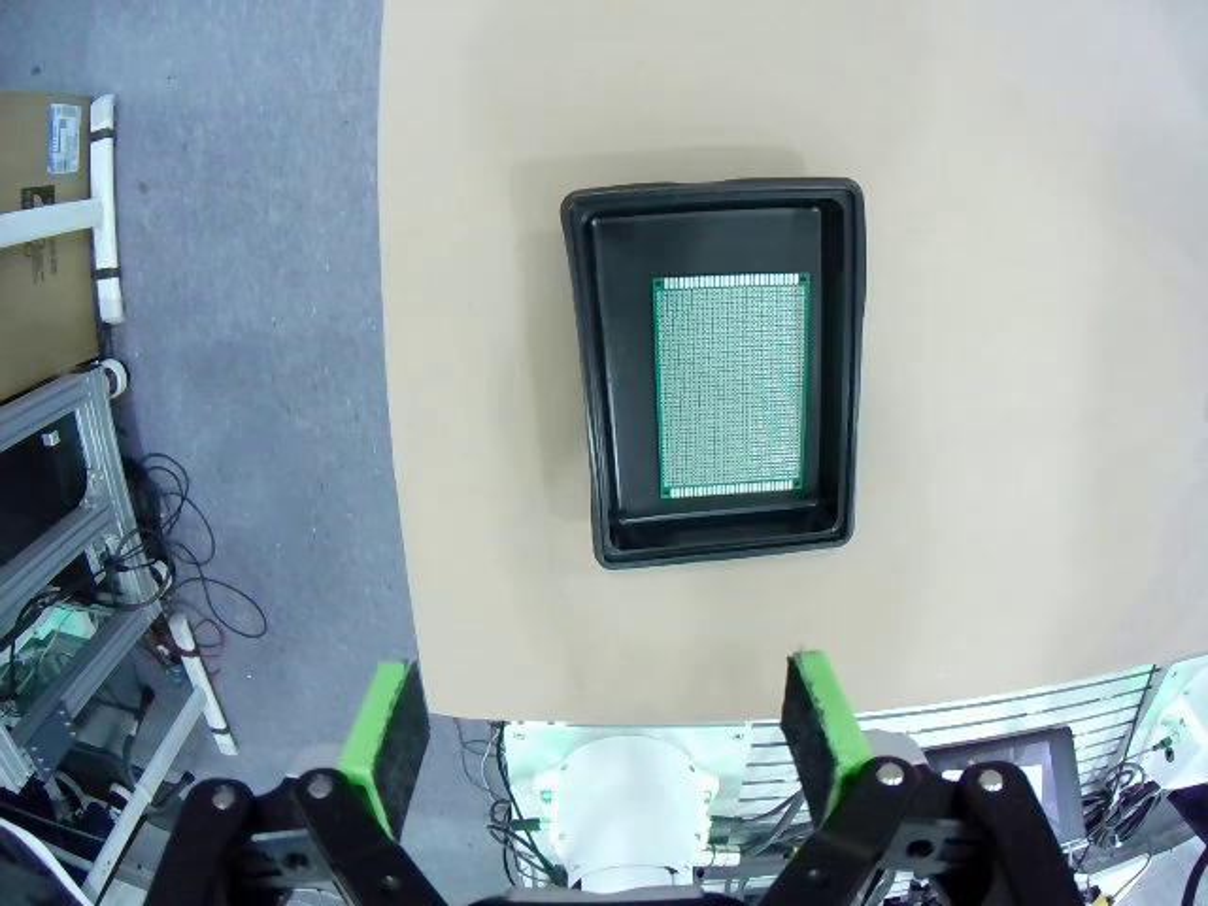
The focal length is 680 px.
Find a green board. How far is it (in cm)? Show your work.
Location: (731, 331)
Endpoints: (658, 387), (807, 382)
Size in pixels = √((807 − 658)² + (387 − 382)²) = 149 px
Actual size ≈ 8.0 cm
Distance = focal length × actual size ÷ size in pixels = 680 × 8.0 ÷ 149 = 36.5 cm
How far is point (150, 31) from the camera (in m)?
0.946
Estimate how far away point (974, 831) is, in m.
0.084
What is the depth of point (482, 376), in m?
0.349
